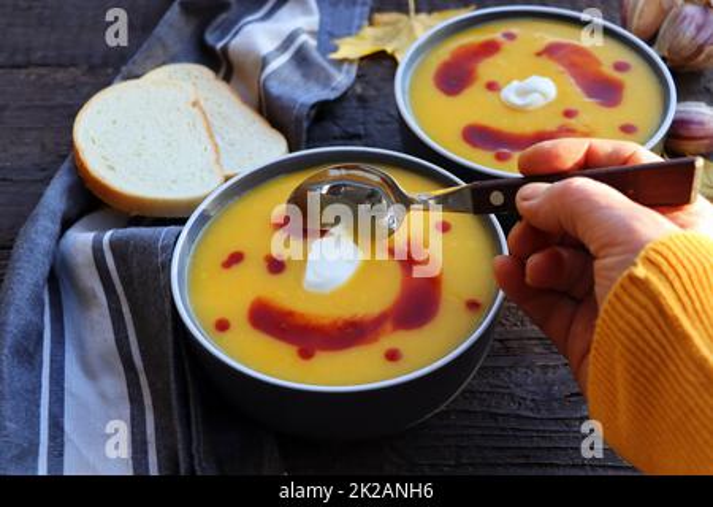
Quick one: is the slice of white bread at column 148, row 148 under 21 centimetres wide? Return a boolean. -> True
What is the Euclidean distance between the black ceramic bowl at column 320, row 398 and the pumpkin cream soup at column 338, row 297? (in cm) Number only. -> 7.1
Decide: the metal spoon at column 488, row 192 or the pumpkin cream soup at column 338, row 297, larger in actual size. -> metal spoon
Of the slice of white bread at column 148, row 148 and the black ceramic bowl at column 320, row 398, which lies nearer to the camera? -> black ceramic bowl
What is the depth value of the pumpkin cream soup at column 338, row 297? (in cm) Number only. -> 71.8
